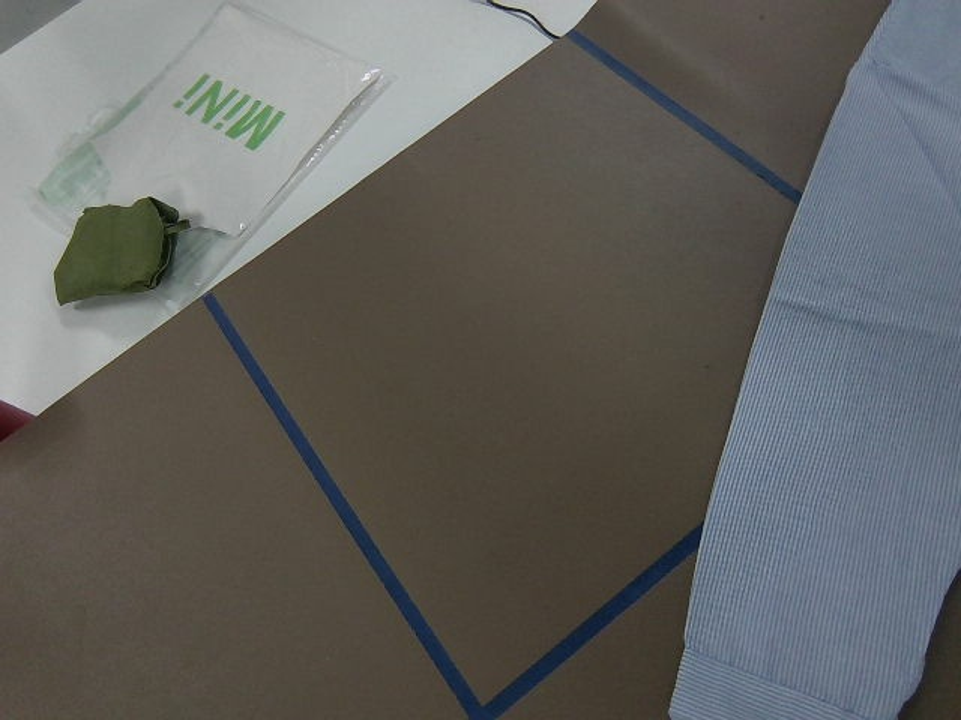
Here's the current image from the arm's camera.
Prompt: Can I get the width of the green pouch (metres)?
Response: 0.126 m

